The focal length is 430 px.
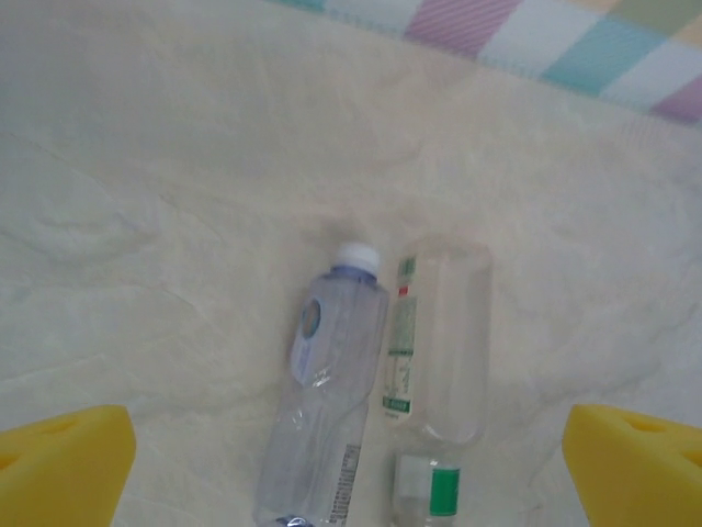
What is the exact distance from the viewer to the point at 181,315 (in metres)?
0.285

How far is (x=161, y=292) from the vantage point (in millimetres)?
285

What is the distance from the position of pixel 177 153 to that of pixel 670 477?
0.325m

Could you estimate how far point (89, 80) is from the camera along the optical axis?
1.012ft

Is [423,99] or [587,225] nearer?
[423,99]

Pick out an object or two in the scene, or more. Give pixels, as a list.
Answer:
- wider clear bottle (444, 340)

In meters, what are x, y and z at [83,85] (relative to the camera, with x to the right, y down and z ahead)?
(-0.187, -0.129, 0.306)

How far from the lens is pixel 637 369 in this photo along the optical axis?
0.406 meters

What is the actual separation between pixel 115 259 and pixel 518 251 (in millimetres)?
332

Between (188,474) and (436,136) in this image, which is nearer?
(188,474)

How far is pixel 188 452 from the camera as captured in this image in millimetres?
264

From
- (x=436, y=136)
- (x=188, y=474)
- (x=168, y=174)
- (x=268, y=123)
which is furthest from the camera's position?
(x=436, y=136)

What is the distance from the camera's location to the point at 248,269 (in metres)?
0.309

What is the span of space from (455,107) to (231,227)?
255 millimetres

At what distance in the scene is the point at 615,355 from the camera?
402 mm

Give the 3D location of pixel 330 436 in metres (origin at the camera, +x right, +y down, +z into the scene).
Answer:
(-0.008, 0.097, 0.243)

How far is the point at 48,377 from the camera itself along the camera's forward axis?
251 millimetres

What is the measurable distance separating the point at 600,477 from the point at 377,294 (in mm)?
212
